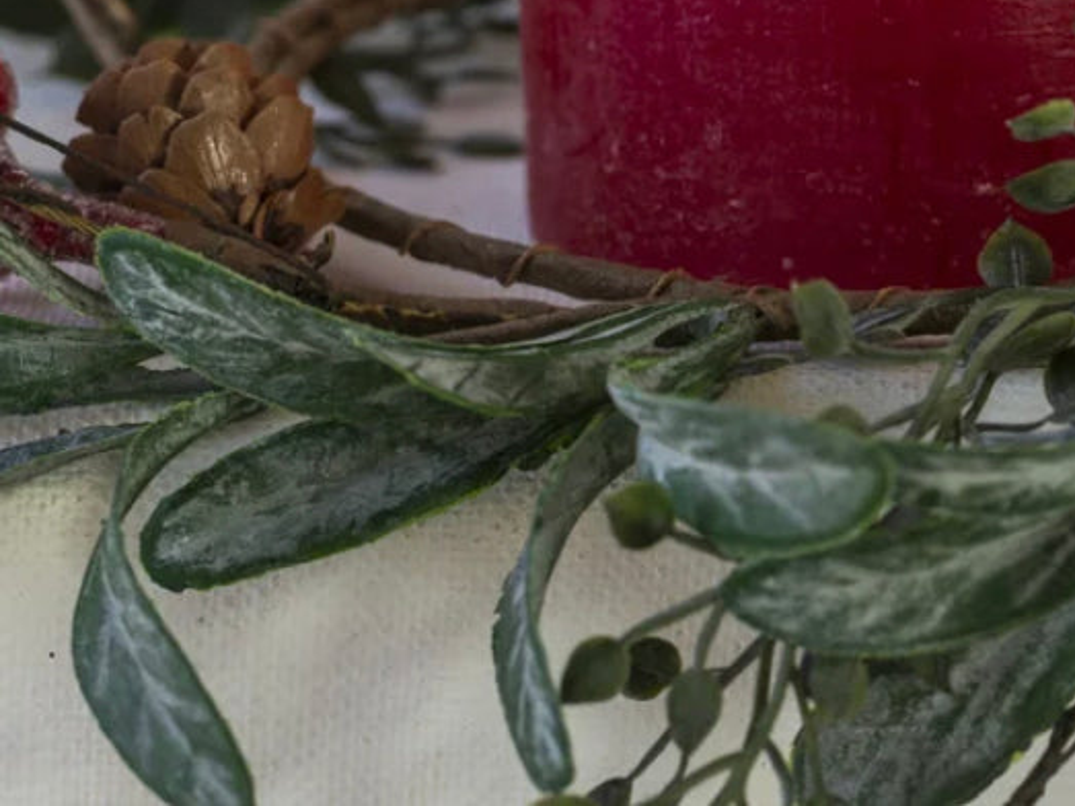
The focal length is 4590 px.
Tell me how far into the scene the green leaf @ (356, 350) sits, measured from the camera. 39.2 centimeters
